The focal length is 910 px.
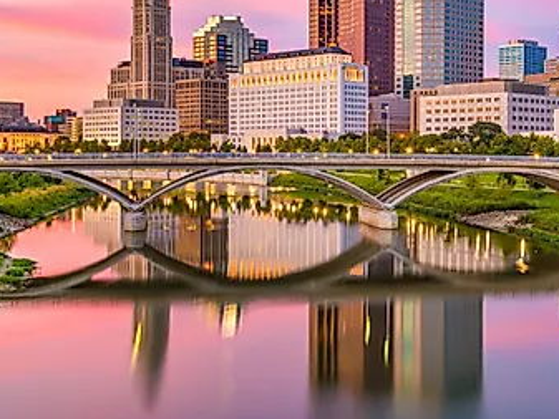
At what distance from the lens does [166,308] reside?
41.0m

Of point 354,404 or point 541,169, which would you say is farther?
point 541,169

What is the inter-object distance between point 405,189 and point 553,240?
15.0 m

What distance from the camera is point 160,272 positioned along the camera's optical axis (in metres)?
51.6

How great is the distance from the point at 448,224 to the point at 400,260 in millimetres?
23970

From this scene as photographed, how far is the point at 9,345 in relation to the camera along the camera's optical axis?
3232 centimetres

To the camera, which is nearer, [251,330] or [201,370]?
[201,370]

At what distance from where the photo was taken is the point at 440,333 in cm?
3610

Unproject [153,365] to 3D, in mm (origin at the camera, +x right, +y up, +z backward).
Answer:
(-4174, -5161, -30685)

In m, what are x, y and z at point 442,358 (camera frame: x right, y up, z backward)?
(5.67, -5.18, -31.91)

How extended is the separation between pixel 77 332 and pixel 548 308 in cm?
2047

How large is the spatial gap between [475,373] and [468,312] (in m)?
10.6

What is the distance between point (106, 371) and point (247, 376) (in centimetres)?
457

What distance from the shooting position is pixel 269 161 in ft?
222

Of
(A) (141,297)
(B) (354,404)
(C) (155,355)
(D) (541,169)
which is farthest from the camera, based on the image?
(D) (541,169)

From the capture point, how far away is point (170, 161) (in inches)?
2739

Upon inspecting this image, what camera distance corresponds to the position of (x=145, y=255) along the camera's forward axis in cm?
5868

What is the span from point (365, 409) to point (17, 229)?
51.6m

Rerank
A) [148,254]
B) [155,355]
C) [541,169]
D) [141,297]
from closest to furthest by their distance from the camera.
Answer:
[155,355]
[141,297]
[148,254]
[541,169]

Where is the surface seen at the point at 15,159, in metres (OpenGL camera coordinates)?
(-18.69, 3.56, -65.12)

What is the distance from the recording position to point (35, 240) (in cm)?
6530

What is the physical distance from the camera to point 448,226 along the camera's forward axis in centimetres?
7802

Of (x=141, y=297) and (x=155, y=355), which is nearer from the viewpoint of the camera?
(x=155, y=355)
